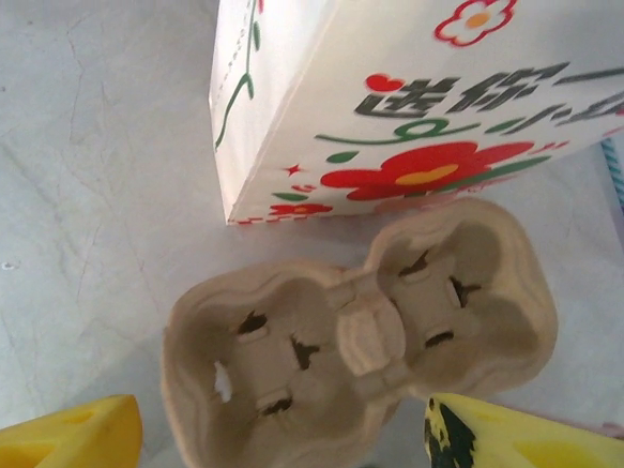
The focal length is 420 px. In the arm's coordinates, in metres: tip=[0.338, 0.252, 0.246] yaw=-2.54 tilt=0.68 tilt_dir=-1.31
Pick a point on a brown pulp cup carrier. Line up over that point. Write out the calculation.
Brown pulp cup carrier: at (356, 332)
Where the gripper would land: (216, 370)
Error right in the image ≈ 0.066 m
Error up in the image ≈ 0.019 m
Image right, in the arm's axes = (cos(yaw), sin(yaw)) = (cos(-2.54), sin(-2.54)) = (-0.824, -0.566)
Image up, in the arm's axes = (-sin(yaw), cos(yaw)) = (0.566, -0.824)
Move = error right * image right + error up * image up = 0.066 * (-0.824, -0.566) + 0.019 * (0.566, -0.824) = (-0.044, -0.053) m
Goal = tip + move = (0.338, 0.252) + (-0.044, -0.053) = (0.294, 0.199) m
Distance to move = sqrt((-0.044)^2 + (-0.053)^2) = 0.069 m
Lined up already (within 0.02 m)? 0.069 >= 0.02, so no
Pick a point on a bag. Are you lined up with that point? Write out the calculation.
Bag: at (389, 96)
Where the gripper would land: (216, 370)
Error right in the image ≈ 0.042 m
Error up in the image ≈ 0.093 m
Image right, in the arm's axes = (cos(yaw), sin(yaw)) = (cos(-2.54), sin(-2.54)) = (-0.824, -0.566)
Image up, in the arm's axes = (-sin(yaw), cos(yaw)) = (0.566, -0.824)
Move = error right * image right + error up * image up = 0.042 * (-0.824, -0.566) + 0.093 * (0.566, -0.824) = (0.018, -0.100) m
Goal = tip + move = (0.338, 0.252) + (0.018, -0.100) = (0.356, 0.152) m
Distance to move = sqrt(0.018^2 + (-0.100)^2) = 0.102 m
Lined up (within 0.02 m)? 0.102 >= 0.02, so no
